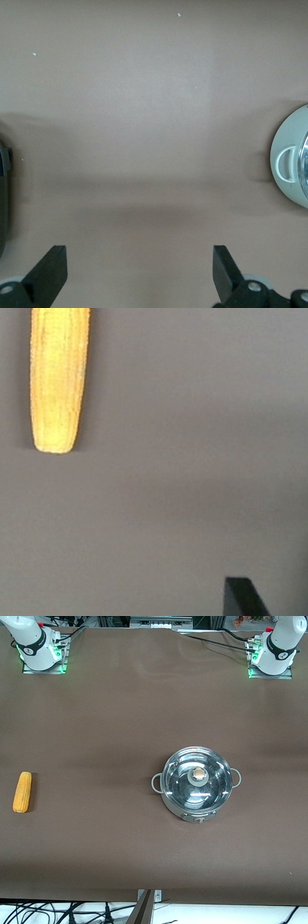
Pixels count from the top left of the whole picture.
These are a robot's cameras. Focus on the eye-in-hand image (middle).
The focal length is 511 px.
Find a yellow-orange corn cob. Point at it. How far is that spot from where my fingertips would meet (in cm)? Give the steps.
Where the fingertips would meet: pixel (78, 588), depth ≈ 16.4 cm
Yellow-orange corn cob: pixel (58, 367), depth ≈ 44.6 cm
Forward = object depth − fingertip depth = 44.6 − 16.4 = 28.2 cm
Right of the fingertips ≈ -3.6 cm
Down from the fingertips ≈ -9.1 cm
Straight-line distance = √(forward² + right² + down²) = √(28.2² + (-3.6)² + (-9.1)²) = 29.8 cm
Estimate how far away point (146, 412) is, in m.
0.505
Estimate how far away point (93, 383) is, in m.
0.497
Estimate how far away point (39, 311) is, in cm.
44.2
